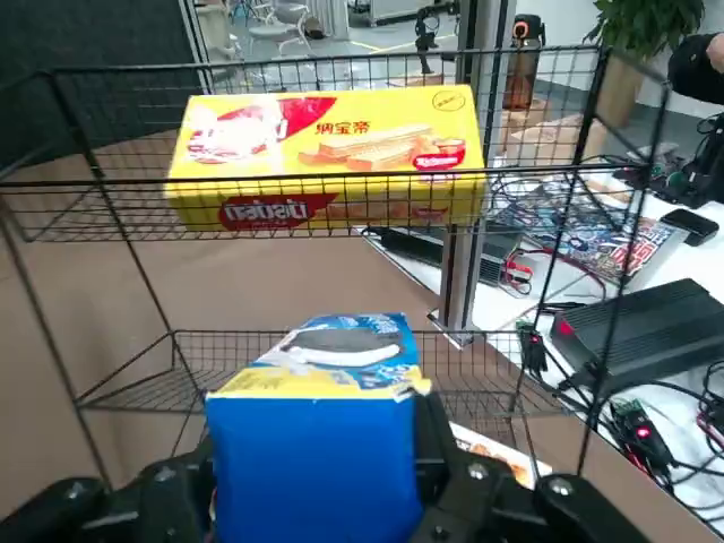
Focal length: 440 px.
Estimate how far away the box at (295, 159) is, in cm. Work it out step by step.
Actual span ≈ 19.5 cm
Opposite edges: (171, 164), (481, 153)
Span in the image = sqrt((481 - 171)^2 + (164 - 153)^2) = 310 px
Depth = focal length * actual span / span in the image = 440 * 19.5 / 310 = 27.7 cm
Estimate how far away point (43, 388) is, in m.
0.642
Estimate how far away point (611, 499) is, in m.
0.483
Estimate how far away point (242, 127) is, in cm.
29.3
